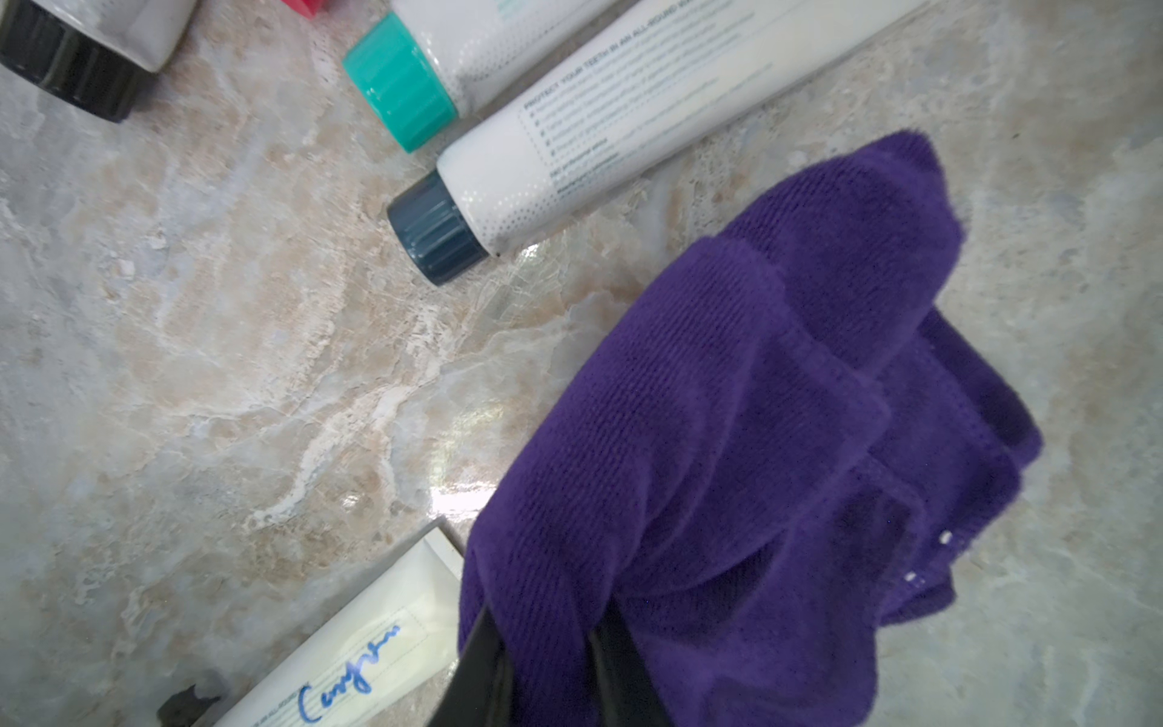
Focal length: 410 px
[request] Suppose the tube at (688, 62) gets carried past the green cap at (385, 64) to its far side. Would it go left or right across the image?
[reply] left
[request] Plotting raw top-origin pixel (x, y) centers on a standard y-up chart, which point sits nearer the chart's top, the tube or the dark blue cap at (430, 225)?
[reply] the dark blue cap
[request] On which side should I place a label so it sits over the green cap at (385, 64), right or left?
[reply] left
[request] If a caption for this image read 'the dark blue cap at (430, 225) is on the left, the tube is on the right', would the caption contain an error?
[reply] no
